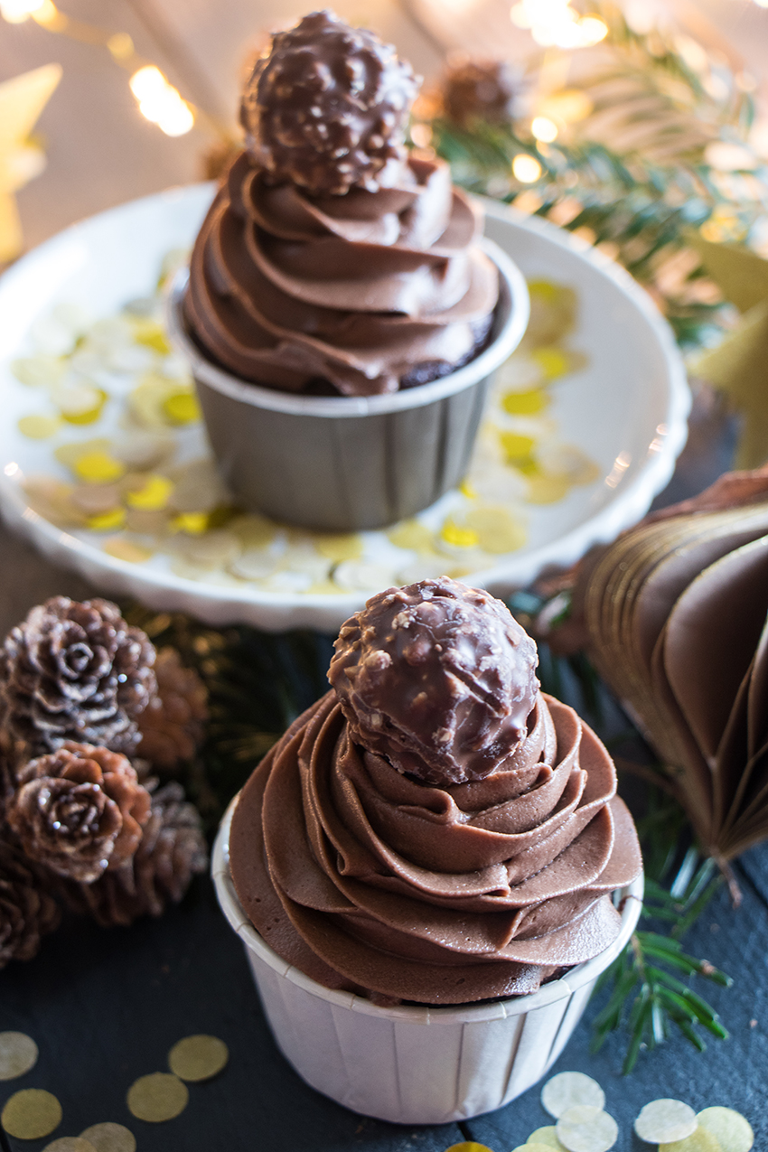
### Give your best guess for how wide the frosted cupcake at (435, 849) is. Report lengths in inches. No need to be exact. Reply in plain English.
Something like 2 inches.

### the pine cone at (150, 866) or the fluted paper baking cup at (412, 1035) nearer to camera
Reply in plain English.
The closer one is the fluted paper baking cup.

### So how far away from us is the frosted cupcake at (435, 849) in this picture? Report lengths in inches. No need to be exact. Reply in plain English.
9 inches from the camera.

